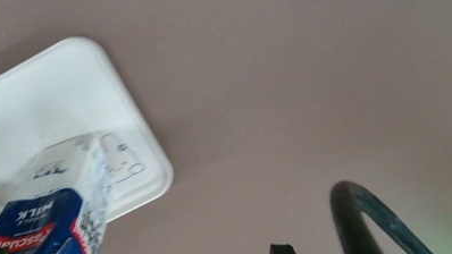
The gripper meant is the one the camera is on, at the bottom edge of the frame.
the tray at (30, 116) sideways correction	14.3 centimetres left.
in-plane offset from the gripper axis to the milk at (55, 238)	7.1 centimetres left, 6.5 centimetres down.
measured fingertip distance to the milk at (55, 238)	17.9 centimetres.
